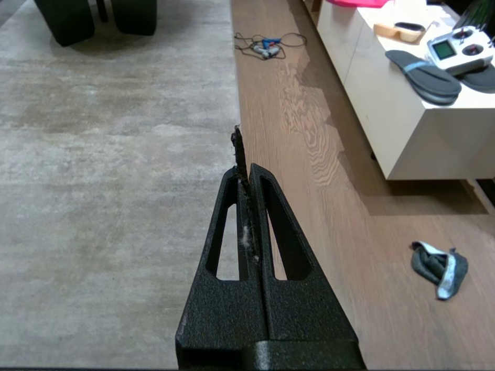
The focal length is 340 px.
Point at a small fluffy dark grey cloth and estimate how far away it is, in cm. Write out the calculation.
Pixel: (438, 265)
Edge pixels: (423, 277), (455, 250)
Size in the image = sqrt((455 - 423)^2 + (277 - 250)^2) = 42 px
Actual size ≈ 12.3 cm
Depth = focal length * actual size / size in the image = 340 * 12.3 / 42 = 99.6 cm
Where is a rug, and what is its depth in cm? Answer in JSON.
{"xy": [58, 164], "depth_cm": 132.0}
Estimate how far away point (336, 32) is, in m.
1.605
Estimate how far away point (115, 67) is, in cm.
178.1
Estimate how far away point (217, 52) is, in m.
1.895
